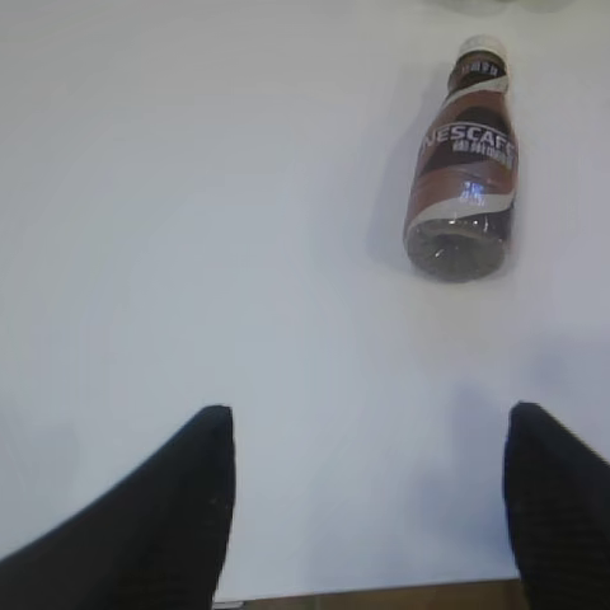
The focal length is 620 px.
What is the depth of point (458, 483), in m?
0.309
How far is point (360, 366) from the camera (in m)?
0.337
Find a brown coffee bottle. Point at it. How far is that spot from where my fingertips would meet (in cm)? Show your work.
Where the fingertips would meet: at (370, 448), depth: about 12.0 cm
Brown coffee bottle: at (463, 193), depth: about 31.8 cm
Ahead = object depth - fingertip depth = 31.8 - 12.0 = 19.8 cm
Right of the fingertips: about 5.1 cm
Down from the fingertips: about -7.8 cm
Total distance = sqrt(ahead^2 + right^2 + down^2) = sqrt(19.8^2 + 5.1^2 + (-7.8)^2) = 21.9 cm
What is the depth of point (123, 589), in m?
0.069
